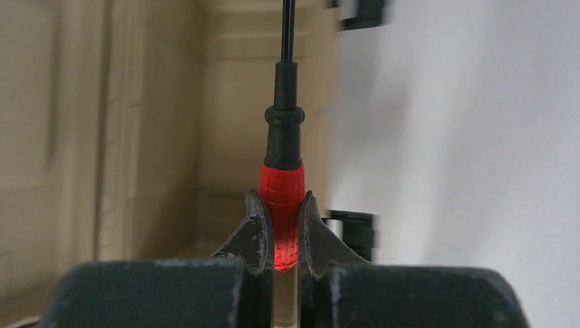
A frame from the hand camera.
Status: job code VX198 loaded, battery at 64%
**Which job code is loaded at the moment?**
The loaded job code is VX198.

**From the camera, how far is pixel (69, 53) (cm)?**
Roughly 30.1 centimeters

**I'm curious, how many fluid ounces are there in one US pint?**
There are 16 US fluid ounces in one US pint.

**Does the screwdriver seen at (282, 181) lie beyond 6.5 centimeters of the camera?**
Yes

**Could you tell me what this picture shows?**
A black gripper is holding a thin tool-like object with a red and black grip above a tan, box-like container and a pale surface.

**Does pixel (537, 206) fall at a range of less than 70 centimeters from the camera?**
Yes

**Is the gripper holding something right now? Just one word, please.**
Yes

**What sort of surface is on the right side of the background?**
A plain, pale grey surface

